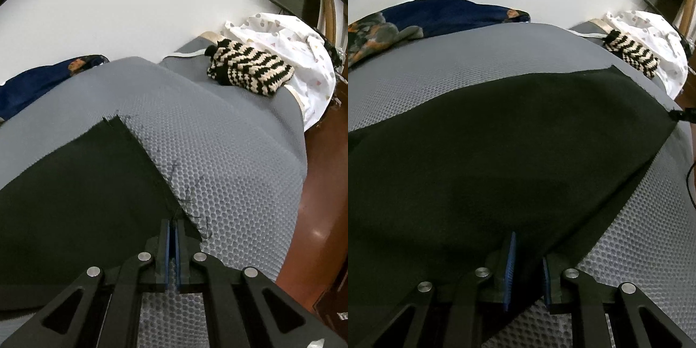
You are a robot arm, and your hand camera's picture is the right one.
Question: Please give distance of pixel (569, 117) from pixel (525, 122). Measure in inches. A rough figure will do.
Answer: 2 in.

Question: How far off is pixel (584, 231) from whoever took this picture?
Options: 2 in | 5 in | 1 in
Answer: 5 in

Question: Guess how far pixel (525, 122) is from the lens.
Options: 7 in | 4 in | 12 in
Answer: 7 in

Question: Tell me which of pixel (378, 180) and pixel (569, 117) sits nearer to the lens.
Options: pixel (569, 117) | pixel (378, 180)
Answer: pixel (378, 180)

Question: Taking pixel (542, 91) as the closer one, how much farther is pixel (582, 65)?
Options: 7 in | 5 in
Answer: 5 in

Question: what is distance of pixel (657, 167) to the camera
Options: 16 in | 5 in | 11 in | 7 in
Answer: 7 in

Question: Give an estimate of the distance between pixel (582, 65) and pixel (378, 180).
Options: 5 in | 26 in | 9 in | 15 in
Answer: 15 in

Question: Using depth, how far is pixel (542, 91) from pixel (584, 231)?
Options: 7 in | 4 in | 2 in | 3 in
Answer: 7 in

